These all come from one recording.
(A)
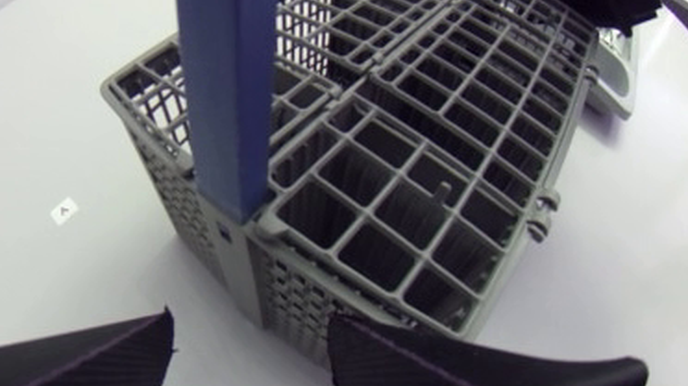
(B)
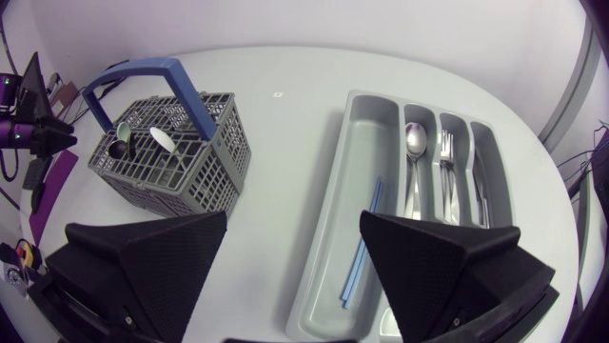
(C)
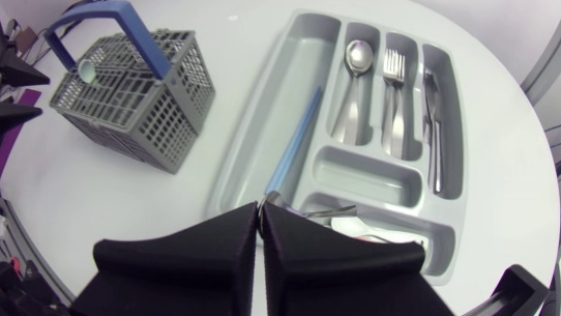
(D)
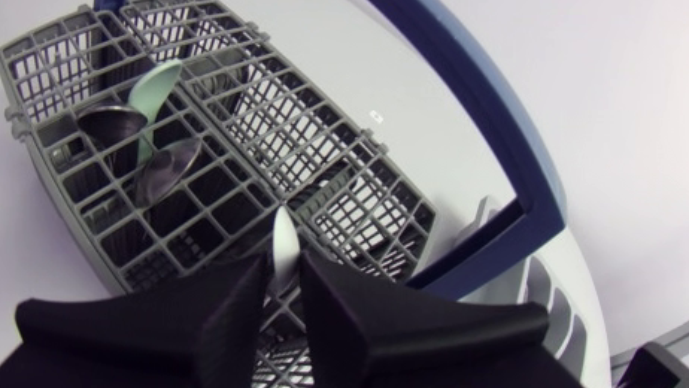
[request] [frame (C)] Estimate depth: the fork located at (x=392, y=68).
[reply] 33.1 centimeters
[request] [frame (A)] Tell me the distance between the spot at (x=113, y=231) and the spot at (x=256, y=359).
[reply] 11.7 centimeters
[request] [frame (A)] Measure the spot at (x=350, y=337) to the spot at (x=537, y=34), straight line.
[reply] 17.9 centimeters
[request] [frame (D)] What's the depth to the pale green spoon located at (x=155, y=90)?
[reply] 11.7 centimeters
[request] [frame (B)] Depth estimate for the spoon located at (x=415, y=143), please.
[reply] 30.6 centimeters
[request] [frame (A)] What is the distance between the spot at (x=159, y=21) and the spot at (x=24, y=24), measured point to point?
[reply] 18.0 centimeters
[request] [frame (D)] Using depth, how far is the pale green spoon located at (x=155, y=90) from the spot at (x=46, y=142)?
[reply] 5.0 centimeters
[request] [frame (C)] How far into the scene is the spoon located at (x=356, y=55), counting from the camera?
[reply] 33.5 centimeters
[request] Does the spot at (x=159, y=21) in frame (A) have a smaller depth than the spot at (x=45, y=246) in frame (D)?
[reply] No
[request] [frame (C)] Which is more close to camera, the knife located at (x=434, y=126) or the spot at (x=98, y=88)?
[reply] The spot at (x=98, y=88)
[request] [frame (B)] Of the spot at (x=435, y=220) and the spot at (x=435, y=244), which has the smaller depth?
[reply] The spot at (x=435, y=244)
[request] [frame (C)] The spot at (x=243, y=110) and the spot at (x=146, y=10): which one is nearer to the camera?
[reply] The spot at (x=243, y=110)
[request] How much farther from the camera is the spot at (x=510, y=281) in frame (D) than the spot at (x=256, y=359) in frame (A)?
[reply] 13.5 centimeters
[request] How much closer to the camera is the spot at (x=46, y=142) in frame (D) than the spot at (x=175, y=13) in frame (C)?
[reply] 38.9 centimeters
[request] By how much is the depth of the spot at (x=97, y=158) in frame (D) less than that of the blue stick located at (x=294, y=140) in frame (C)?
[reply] 20.1 centimeters
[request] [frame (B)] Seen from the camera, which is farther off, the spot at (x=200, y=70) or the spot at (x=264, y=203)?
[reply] The spot at (x=200, y=70)
